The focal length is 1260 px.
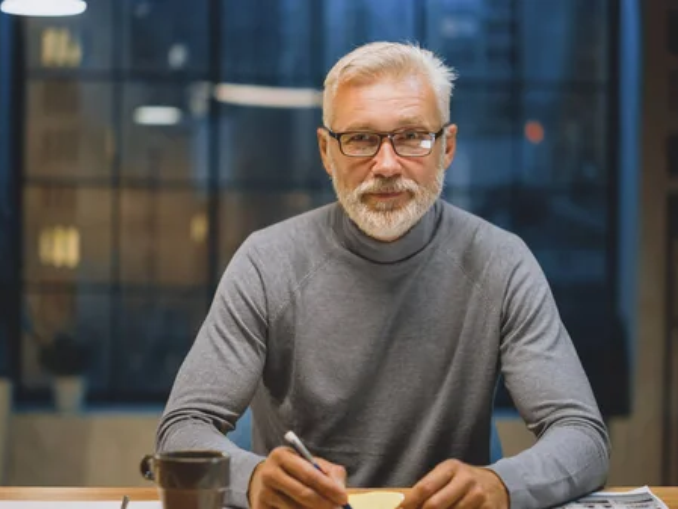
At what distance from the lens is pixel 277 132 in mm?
5215

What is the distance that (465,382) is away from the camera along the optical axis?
210 centimetres

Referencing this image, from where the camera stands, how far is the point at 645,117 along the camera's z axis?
511 cm

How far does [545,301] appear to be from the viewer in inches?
81.4

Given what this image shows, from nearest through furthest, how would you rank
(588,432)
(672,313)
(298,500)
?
(298,500) → (588,432) → (672,313)

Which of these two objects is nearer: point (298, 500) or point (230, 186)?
point (298, 500)

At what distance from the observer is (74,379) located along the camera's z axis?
17.1 ft

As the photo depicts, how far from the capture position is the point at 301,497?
1.53 metres

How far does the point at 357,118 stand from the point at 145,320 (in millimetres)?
3364

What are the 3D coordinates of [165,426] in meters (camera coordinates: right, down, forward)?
(-0.26, 0.26, 1.90)

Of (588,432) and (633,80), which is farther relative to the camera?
(633,80)

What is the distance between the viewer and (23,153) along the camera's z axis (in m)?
5.23

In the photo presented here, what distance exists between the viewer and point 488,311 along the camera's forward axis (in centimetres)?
210

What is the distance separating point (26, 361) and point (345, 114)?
11.5ft

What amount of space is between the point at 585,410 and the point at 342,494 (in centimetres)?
55

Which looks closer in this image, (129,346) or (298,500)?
(298,500)

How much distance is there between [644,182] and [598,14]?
0.73 m

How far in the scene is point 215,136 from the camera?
5.22 metres

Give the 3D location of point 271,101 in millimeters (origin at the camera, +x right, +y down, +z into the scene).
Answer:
(-280, -628, 5200)

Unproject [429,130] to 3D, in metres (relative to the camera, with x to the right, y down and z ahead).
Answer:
(0.15, -0.20, 2.07)

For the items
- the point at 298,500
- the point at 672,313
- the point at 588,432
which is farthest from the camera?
the point at 672,313

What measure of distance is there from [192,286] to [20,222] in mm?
752

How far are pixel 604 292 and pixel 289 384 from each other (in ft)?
10.9
